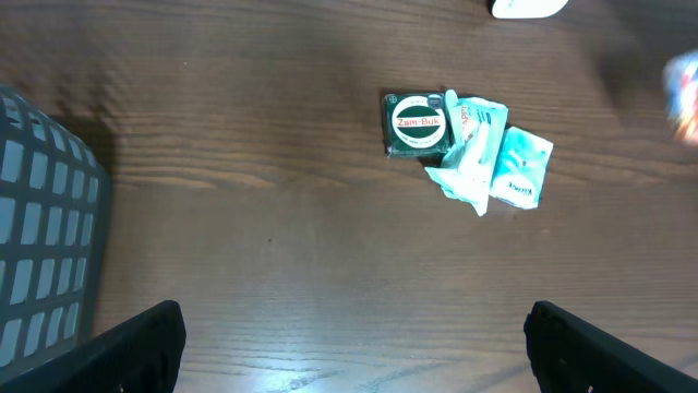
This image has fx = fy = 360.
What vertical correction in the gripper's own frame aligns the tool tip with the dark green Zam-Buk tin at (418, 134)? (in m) 0.029 m down
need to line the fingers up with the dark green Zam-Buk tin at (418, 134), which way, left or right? Right
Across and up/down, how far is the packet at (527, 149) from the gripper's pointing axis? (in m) 0.182 m right; 0.043 m down
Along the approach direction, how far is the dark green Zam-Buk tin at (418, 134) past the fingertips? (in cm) About 28.1 cm
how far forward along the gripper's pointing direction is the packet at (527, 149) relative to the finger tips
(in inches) About 11.0 in
